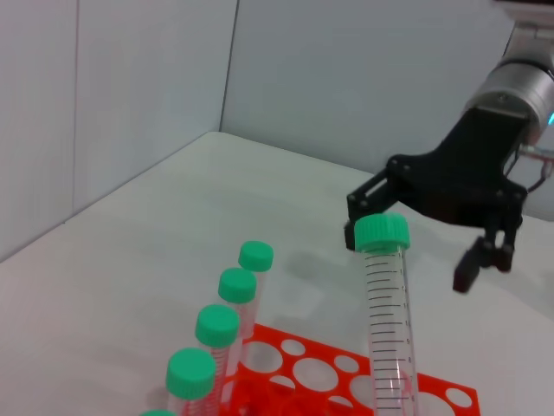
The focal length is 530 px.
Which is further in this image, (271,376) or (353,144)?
(353,144)

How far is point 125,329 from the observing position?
1.324 feet

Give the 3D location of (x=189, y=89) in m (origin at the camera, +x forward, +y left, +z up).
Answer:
(0.704, 0.109, 0.161)

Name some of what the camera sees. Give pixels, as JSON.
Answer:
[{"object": "tube", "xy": [387, 320]}]

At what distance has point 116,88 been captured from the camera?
532mm

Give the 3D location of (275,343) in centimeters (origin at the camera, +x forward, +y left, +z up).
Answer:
(34.4, -0.3, -8.7)

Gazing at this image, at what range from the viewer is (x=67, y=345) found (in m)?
0.379

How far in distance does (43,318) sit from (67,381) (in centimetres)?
6.7

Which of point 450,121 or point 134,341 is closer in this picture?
point 134,341

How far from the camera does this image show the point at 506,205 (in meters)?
0.342

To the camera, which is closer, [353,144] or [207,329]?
[207,329]

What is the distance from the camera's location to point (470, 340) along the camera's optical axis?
1.576ft

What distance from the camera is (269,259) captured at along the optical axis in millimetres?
317

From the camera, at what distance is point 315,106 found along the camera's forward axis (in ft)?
2.652

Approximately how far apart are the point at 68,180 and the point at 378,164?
18.92 inches

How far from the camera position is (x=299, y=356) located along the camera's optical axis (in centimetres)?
33.5

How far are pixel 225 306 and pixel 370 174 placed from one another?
573mm

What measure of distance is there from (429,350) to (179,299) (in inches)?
8.61
